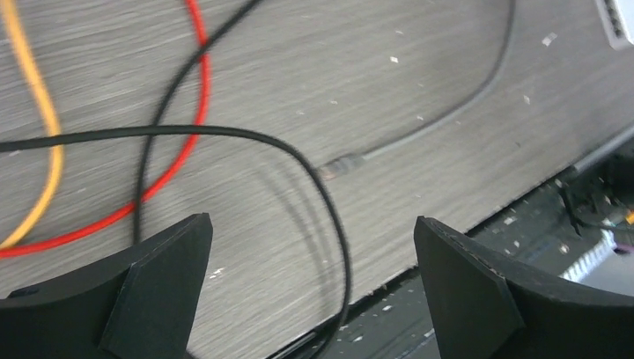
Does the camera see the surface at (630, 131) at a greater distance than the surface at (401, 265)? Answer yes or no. yes
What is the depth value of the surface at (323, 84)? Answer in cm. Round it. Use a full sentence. The depth of the surface at (323, 84) is 34 centimetres.
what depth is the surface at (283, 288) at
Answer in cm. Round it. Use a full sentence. From the lens, the surface at (283, 288) is about 32 centimetres away.
